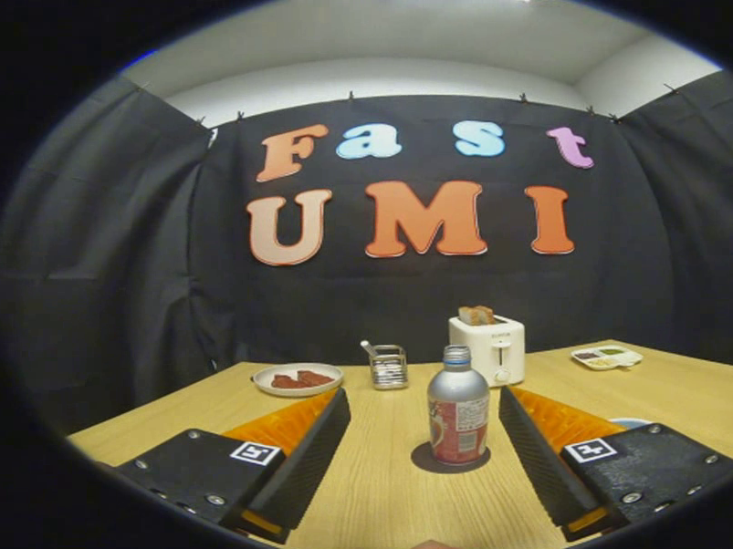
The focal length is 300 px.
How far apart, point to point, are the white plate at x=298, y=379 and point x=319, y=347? About 0.263 m.
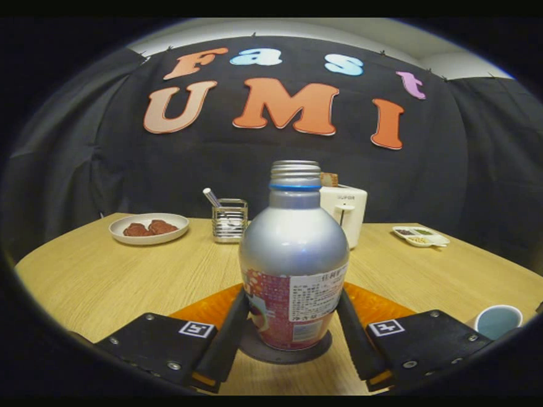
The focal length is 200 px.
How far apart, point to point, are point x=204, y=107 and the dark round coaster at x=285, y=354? About 0.826 m.
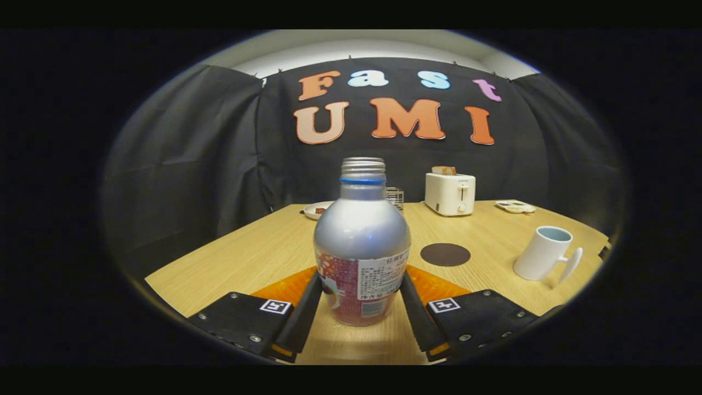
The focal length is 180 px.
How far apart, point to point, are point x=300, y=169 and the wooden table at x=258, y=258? About 0.753 m.
